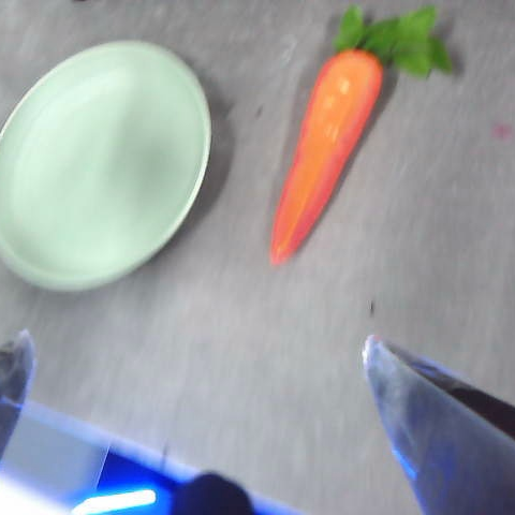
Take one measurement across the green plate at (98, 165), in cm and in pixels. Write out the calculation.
True size ~ 21.5 cm
Edges: (19, 273), (176, 57)
Size in the image = sqrt((176 - 19)**2 + (273 - 57)**2) = 267 px
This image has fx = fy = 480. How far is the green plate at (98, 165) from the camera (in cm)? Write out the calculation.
Distance = focal length * true size / size in the image = 480 * 21.5 / 267 = 38.7 cm
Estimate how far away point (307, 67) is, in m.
0.360
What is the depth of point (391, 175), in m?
0.317
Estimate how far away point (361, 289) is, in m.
0.305
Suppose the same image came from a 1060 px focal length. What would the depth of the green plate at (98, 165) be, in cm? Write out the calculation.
Distance = focal length * true size / size in the image = 1060 * 21.5 / 267 = 85.4 cm
